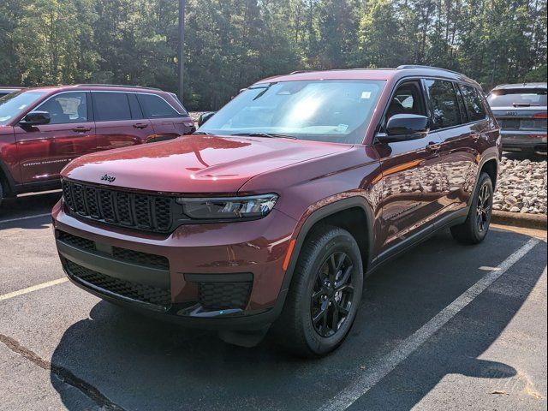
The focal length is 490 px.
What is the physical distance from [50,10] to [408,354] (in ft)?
114

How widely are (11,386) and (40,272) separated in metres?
1.97

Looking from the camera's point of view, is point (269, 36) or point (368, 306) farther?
point (269, 36)

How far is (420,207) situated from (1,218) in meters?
5.54

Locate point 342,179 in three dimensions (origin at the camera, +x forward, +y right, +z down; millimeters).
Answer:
(3084, 429, -165)

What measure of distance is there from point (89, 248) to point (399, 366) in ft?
6.65

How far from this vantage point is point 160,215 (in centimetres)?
264

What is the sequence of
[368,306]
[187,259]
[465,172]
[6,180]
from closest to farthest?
[187,259], [368,306], [465,172], [6,180]

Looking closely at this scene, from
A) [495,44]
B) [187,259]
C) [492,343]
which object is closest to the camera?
[187,259]

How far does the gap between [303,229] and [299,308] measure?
459mm

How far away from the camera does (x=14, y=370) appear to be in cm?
287

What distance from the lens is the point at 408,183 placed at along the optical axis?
3.84 meters

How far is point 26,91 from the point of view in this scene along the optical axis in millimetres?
7598

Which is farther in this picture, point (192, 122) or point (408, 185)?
point (192, 122)

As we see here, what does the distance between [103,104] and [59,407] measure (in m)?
6.12

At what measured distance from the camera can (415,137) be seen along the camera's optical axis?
3881mm

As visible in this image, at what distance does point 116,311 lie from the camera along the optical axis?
3717mm

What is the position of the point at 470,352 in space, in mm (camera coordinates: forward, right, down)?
(3182, 1277, 955)

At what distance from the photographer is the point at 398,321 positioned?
367cm

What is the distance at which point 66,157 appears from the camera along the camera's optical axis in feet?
23.8

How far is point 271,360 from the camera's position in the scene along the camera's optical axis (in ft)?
10.0

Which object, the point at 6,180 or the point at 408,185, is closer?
the point at 408,185

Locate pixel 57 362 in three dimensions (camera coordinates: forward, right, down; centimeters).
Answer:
(296, -131, 95)
